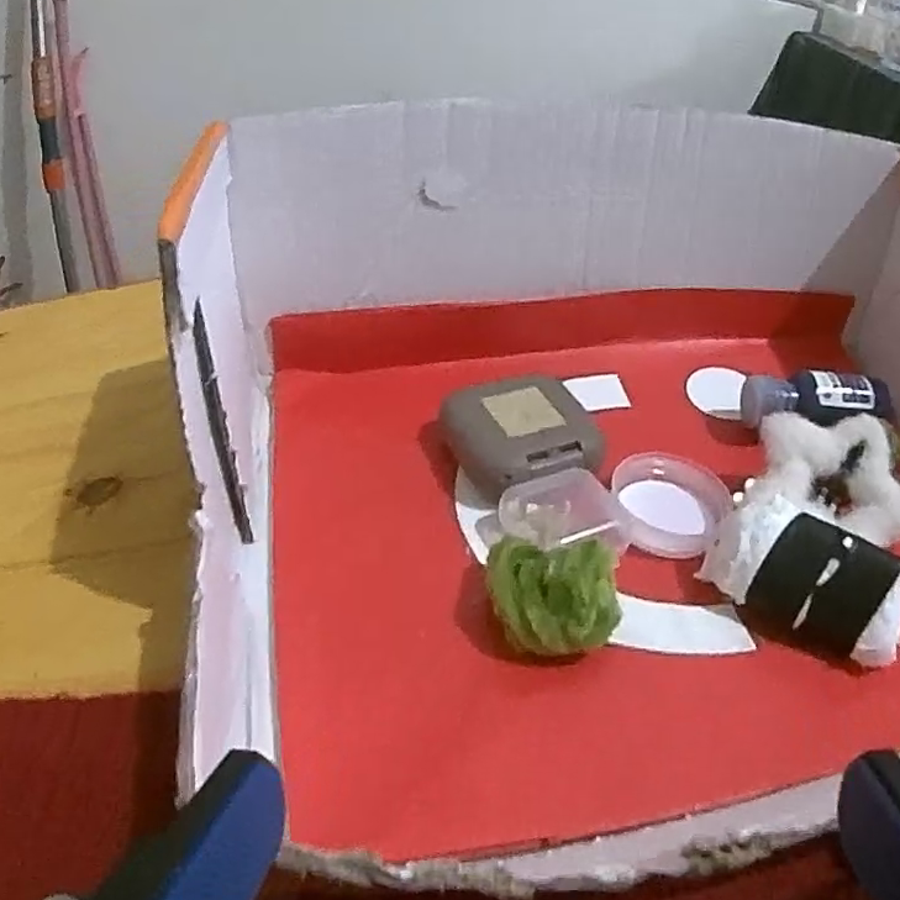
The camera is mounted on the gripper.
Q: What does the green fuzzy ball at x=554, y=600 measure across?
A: roughly 3.3cm
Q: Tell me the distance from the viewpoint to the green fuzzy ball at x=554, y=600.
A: roughly 19.7cm
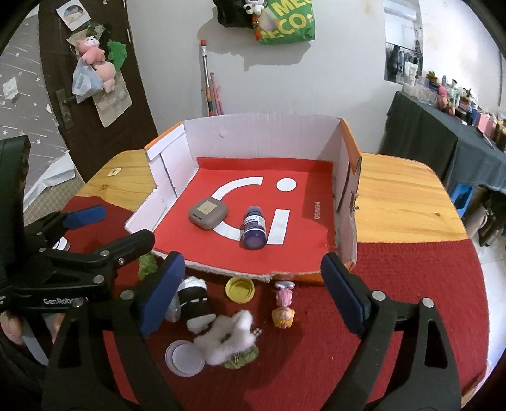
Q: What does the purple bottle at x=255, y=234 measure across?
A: roughly 2.6cm
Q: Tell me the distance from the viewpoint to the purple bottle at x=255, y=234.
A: roughly 22.2cm
